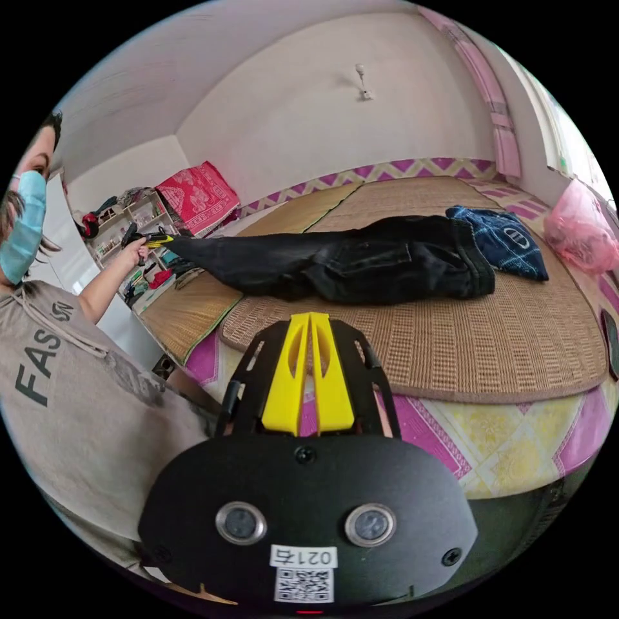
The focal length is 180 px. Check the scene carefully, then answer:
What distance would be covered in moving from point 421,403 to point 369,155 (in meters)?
2.318

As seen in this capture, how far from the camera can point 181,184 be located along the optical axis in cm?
196.9

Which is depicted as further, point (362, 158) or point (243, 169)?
point (243, 169)

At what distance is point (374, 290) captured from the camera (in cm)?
39.6

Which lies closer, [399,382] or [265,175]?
[399,382]

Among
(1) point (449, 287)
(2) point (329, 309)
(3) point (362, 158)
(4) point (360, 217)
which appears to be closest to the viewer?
(1) point (449, 287)

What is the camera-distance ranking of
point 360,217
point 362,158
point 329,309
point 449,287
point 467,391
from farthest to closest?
point 362,158 > point 360,217 > point 329,309 > point 449,287 > point 467,391

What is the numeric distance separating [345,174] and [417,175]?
0.835 m

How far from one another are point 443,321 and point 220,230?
3.182 meters

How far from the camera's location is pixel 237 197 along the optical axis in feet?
8.750

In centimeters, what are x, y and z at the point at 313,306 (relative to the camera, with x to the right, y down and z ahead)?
(0.3, -2.1, 47.4)

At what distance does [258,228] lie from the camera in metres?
1.453

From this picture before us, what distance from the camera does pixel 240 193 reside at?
258.6 cm

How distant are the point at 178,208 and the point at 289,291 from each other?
290.9cm

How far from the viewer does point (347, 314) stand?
425mm

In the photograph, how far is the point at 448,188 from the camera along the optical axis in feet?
2.971

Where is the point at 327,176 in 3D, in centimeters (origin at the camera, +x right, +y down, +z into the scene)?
(19.8, -171.3, 188.4)

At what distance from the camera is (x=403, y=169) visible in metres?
1.424

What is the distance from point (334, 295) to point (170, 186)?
3.247 metres

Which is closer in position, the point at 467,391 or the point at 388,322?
the point at 467,391

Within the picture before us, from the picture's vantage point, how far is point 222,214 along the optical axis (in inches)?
100.10

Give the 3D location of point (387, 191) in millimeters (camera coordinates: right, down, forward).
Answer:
(591, -967, 1171)

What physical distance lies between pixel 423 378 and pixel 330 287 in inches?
11.44
